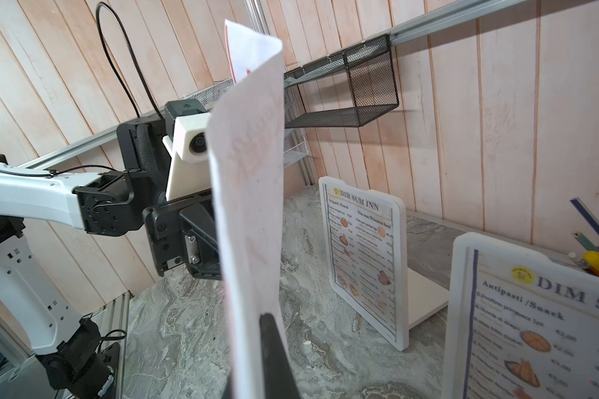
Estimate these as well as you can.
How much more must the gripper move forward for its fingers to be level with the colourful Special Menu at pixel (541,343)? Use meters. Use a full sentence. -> Ignoring sideways offset, the colourful Special Menu at pixel (541,343) is ahead of the fingertips along the gripper's pointing direction by 0.062 m.
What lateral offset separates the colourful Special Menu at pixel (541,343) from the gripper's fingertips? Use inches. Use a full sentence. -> Centering the tool tip on the colourful Special Menu at pixel (541,343) calls for a sideways translation of 8.4 in right.
